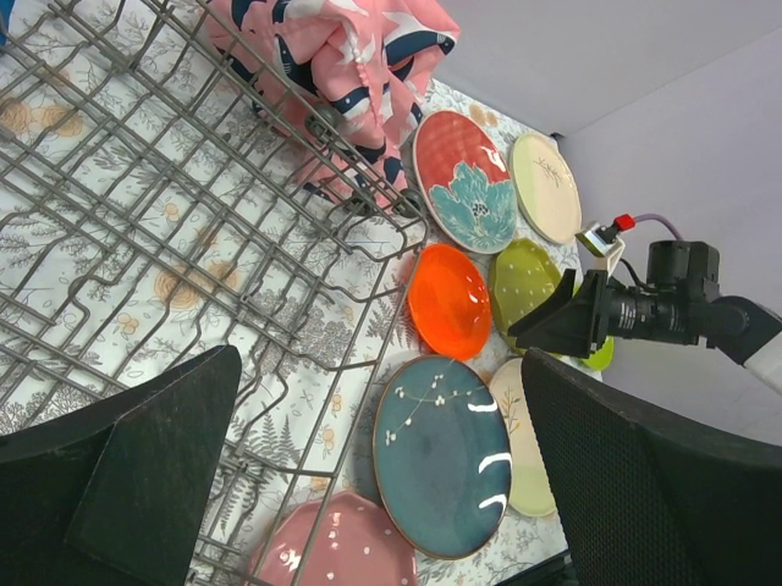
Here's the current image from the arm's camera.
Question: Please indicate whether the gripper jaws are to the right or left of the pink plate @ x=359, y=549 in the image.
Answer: right

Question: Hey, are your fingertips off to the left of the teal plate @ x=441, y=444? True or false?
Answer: true

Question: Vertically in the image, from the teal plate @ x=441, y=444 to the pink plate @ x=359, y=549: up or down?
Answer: down

